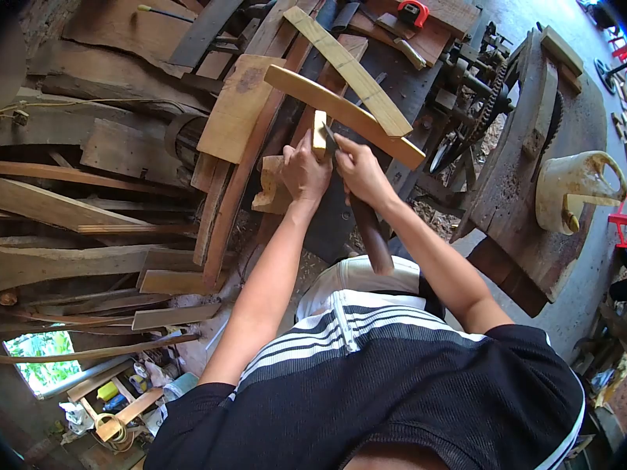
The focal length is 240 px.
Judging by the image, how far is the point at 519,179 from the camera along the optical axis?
0.341 metres

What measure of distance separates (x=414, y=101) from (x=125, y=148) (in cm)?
122.2

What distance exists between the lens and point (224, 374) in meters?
0.214

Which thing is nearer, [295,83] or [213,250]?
[295,83]

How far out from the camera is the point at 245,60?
0.474 meters

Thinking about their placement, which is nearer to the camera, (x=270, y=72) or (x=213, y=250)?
(x=270, y=72)

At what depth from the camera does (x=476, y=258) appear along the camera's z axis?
1.313 ft

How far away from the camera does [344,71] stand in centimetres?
39.9

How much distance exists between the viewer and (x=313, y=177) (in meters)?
0.395

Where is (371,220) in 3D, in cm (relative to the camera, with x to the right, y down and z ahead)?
(8.6, -2.1, 34.7)

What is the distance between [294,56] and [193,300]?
171.5 centimetres

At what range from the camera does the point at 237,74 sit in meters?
0.480

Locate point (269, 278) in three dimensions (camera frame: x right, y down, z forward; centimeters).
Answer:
(-6.1, 6.0, 32.6)

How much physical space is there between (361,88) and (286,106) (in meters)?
0.177

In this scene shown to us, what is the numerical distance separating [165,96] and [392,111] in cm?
130.0

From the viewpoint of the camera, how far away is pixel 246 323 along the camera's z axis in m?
0.288

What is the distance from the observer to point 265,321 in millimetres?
311

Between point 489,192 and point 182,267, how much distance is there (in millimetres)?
1327

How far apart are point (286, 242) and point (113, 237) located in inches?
43.33

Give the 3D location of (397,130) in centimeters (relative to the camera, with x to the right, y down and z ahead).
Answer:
(14.8, -18.4, 38.0)
